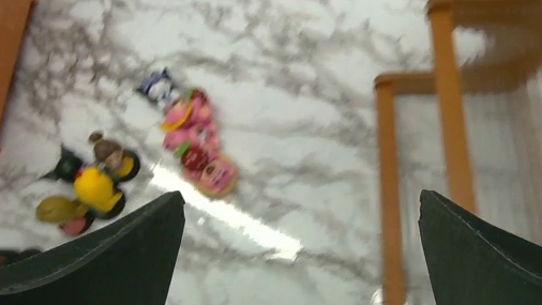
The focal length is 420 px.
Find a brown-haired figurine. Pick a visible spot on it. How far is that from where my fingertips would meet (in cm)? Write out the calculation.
Where the fingertips would meet: at (299, 201), depth ≈ 14.9 cm
Brown-haired figurine: at (122, 162), depth ≈ 50.0 cm
Forward = object depth - fingertip depth = 50.0 - 14.9 = 35.1 cm
Right of the fingertips ≈ -22.6 cm
Down from the fingertips ≈ 0.0 cm
Total distance = sqrt(forward^2 + right^2 + down^2) = sqrt(35.1^2 + (-22.6)^2 + 0.0^2) = 41.7 cm
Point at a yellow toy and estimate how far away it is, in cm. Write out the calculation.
Pixel: (95, 191)
Edge pixels: (89, 206), (112, 179)
Apparent size = sqrt((112 - 89)^2 + (206 - 179)^2) = 35 px
Real size ≈ 3.8 cm
Distance = focal length * real size / apparent size = 420 * 3.8 / 35 = 45.6 cm
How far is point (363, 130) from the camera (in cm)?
52.0
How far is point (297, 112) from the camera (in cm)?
53.5
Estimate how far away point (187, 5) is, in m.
0.61
